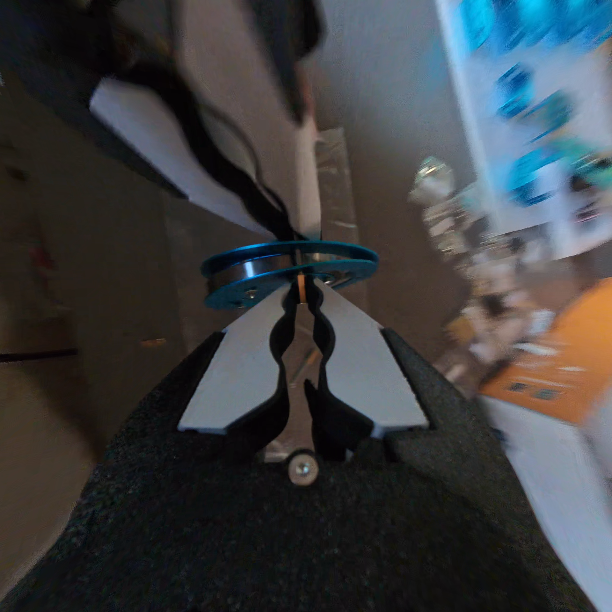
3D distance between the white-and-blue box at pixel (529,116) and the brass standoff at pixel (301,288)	16.7 inches.
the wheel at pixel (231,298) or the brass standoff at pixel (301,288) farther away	The wheel.
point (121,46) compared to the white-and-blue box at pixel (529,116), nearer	Point (121,46).
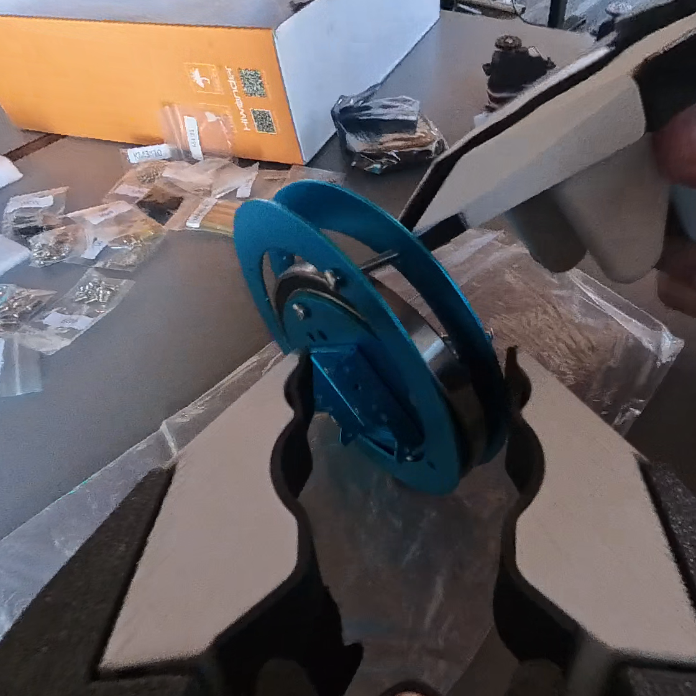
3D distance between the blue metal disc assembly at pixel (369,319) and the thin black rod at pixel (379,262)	0.6 inches.
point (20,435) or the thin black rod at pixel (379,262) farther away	Point (20,435).
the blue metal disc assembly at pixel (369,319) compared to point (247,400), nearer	Point (247,400).
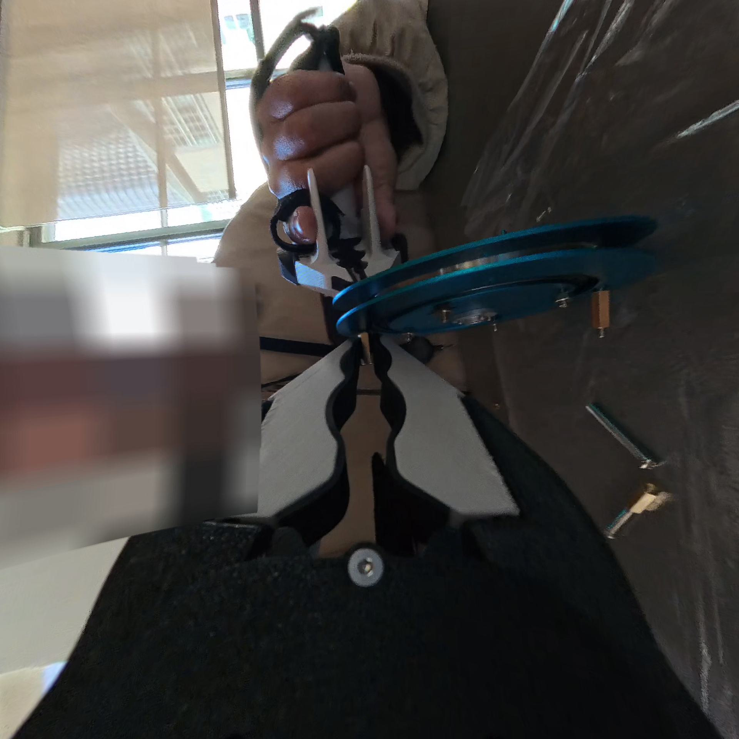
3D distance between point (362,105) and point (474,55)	3.5 inches.
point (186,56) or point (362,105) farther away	Point (186,56).
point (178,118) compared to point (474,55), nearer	Point (474,55).
